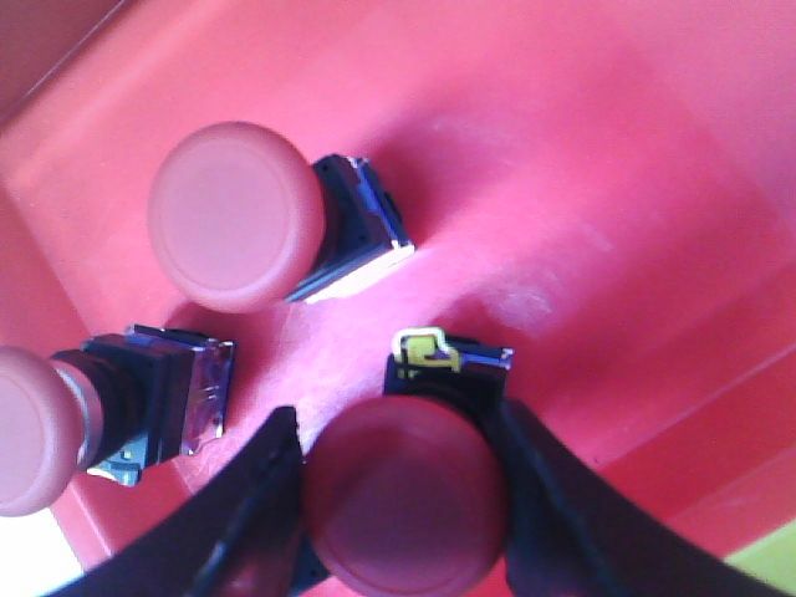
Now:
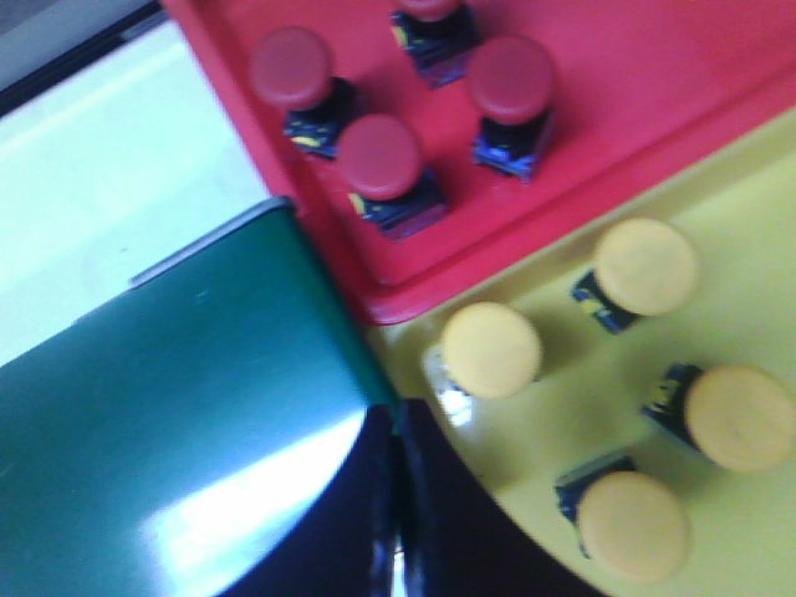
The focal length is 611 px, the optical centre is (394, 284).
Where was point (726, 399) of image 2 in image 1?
out of view
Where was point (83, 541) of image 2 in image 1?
out of view
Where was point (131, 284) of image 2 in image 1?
out of view
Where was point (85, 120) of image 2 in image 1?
out of view
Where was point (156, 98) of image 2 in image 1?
out of view
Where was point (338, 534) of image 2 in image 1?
on the gripper
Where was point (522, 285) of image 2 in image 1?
out of view
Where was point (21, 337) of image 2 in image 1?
out of view
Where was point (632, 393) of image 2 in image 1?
out of view
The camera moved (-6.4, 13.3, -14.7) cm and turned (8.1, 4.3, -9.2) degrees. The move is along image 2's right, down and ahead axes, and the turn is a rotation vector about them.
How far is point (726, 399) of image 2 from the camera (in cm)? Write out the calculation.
Same point in image 1: out of view, so can't triangulate
Depth ≈ 22.5 cm
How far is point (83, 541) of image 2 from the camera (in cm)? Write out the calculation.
Same point in image 1: out of view, so can't triangulate
Depth ≈ 25.7 cm
